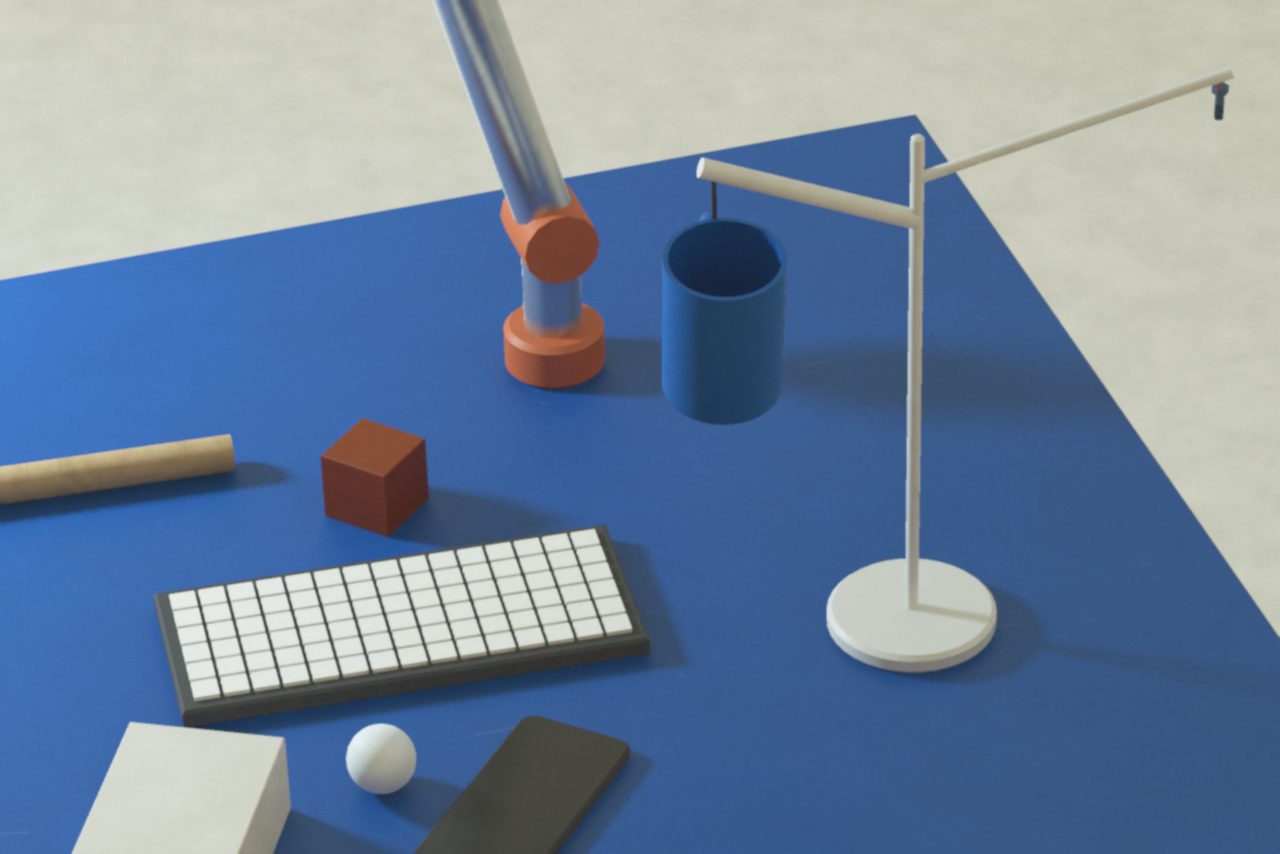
What's the spatial distance between the ball at pixel (381, 759) and the point at (657, 354)?
A. 24 cm
B. 110 cm
C. 52 cm
Answer: C.
How much distance lies between the cube at pixel (375, 477) and the keyboard at pixel (398, 625), point to point?
A. 40 cm
B. 22 cm
C. 7 cm
D. 13 cm
Answer: D.
Can you tell how far the ball at pixel (381, 759) is from the camera?
A. 577 cm
B. 284 cm
Answer: B.
Guess how far the bolt at pixel (1219, 100) is from the lens.
A. 146 cm
B. 77 cm
C. 279 cm
D. 533 cm
Answer: C.
Depth reading at the point at (350, 750)?
A. 145 cm
B. 285 cm
C. 37 cm
D. 74 cm
Answer: B.
Estimate the distance from the camera to the keyboard at pixel (398, 625).
A. 298 cm
B. 597 cm
C. 1195 cm
Answer: A.
So how far is the point at (102, 810) from the bolt at pixel (1219, 100)?
A. 79 cm
B. 42 cm
Answer: A.
